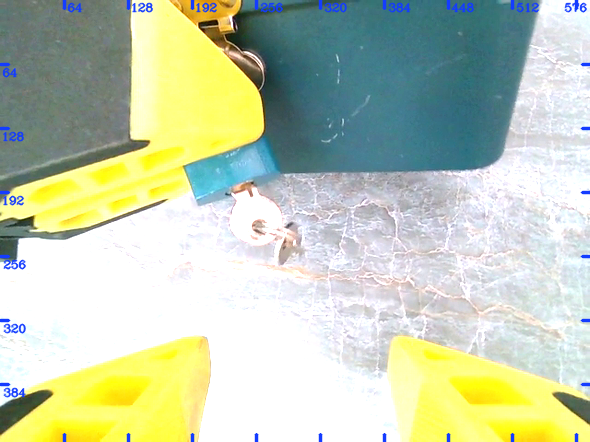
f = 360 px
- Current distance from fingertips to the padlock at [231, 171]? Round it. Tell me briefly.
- About 2 in.
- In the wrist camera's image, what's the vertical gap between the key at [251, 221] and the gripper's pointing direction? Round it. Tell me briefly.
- Approximately 1 in up.
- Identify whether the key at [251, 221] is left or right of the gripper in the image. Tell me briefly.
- Confirmed: left.
